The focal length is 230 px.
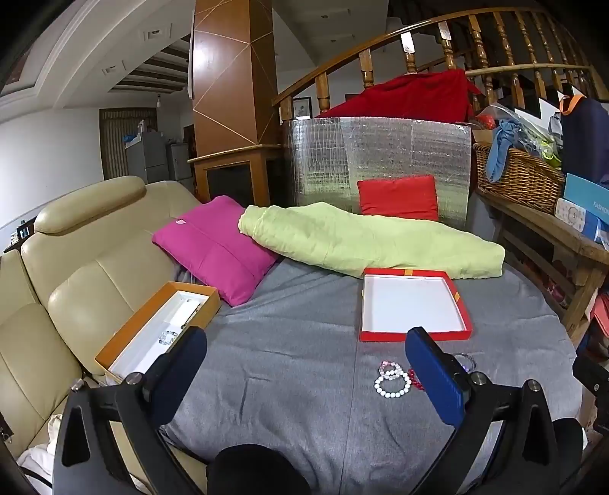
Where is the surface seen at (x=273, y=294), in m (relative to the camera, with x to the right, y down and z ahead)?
(-0.085, 0.094, 0.650)

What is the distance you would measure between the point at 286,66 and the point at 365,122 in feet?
11.937

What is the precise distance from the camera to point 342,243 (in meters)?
0.708

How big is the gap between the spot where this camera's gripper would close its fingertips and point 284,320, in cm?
44.7

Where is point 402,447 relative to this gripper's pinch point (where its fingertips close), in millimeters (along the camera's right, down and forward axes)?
(155, 257, 124)

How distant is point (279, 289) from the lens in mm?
680

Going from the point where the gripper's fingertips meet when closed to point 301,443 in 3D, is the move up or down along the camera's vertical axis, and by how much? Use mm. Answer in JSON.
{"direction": "down", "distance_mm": 256}

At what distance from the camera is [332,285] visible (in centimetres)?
68.0

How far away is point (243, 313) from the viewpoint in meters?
0.590

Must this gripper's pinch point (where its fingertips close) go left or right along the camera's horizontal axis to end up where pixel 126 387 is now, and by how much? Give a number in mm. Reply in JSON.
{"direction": "left", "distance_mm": 63}

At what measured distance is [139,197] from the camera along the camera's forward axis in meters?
0.786

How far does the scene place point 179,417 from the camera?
1.050ft

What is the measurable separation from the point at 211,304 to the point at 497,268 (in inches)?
35.66

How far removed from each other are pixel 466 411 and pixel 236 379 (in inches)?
17.70

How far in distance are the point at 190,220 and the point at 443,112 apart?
1.264 metres

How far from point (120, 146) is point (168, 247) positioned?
4.371 metres

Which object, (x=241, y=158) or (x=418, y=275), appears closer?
(x=418, y=275)

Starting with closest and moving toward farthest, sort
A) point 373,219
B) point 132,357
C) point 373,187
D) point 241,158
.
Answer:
1. point 132,357
2. point 373,219
3. point 241,158
4. point 373,187

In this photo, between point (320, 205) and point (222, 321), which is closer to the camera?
point (222, 321)

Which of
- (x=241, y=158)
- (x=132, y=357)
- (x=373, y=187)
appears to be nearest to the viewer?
(x=132, y=357)

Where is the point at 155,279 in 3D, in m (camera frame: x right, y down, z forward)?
(-0.482, 0.059, 0.648)

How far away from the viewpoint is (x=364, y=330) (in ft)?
1.654

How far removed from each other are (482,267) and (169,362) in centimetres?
81.7

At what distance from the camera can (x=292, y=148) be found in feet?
3.781

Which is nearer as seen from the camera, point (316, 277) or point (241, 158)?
point (316, 277)

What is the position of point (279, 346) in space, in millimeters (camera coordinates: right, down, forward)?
(-53, 187, 487)

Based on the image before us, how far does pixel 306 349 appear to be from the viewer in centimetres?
47.4
